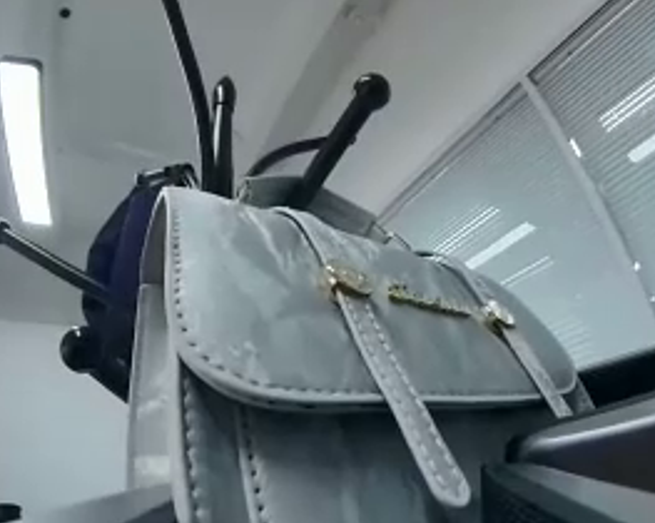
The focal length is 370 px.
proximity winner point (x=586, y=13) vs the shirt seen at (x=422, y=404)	Not found
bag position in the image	(x=322, y=496)
